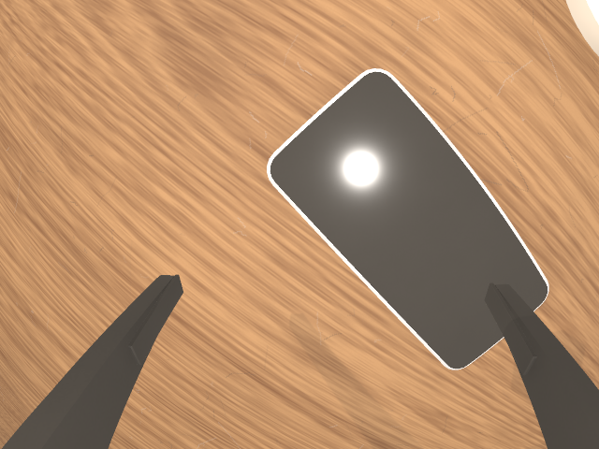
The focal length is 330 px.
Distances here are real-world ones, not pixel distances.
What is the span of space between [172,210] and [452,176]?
0.458ft

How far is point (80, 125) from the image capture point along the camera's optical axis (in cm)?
16.6

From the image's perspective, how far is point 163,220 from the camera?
168mm

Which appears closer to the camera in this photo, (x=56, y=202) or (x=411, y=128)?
(x=411, y=128)

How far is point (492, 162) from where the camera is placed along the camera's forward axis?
137mm

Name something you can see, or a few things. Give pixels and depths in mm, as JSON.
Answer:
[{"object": "phone", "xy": [406, 215], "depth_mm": 141}]

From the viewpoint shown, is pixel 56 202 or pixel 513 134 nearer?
pixel 513 134

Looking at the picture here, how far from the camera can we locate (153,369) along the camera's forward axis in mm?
193

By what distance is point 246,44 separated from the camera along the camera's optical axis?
14.3cm

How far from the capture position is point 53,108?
0.167 meters

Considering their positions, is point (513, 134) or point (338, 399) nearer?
point (513, 134)

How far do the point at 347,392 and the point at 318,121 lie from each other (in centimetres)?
14.9

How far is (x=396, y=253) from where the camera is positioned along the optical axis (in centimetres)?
14.5

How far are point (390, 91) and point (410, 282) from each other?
88 millimetres

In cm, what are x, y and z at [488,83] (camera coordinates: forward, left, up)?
(12.9, -8.9, 6.9)

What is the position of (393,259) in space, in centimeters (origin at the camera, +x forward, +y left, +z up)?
(14.6, -4.3, -1.6)

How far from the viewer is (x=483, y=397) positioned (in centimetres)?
16.3

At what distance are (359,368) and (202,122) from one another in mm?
155
